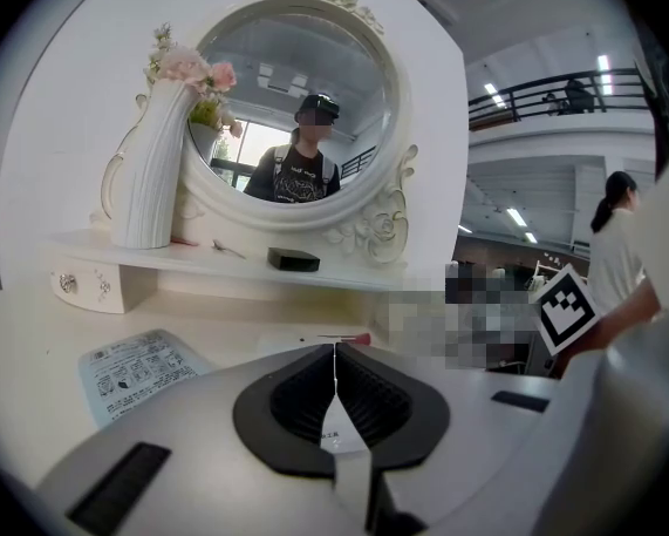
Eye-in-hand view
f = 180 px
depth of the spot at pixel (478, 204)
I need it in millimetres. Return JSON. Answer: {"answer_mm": 3224}
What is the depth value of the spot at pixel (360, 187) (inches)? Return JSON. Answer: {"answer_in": 13}
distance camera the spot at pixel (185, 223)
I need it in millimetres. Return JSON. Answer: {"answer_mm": 246}
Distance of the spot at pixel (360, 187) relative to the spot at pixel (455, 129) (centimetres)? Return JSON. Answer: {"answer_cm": 52}
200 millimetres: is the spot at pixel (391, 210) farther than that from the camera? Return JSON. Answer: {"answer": true}
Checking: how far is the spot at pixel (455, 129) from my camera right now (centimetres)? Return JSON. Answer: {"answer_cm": 46}
